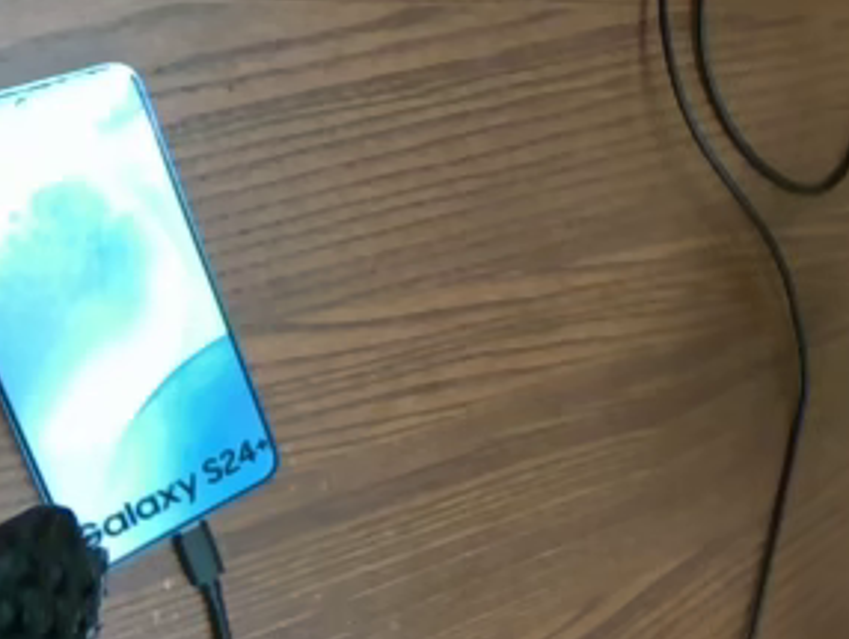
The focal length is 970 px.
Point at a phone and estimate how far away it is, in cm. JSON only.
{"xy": [37, 167], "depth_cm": 30.7}
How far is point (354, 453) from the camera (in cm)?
38.6
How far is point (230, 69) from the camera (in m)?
0.356
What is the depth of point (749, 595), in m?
0.539
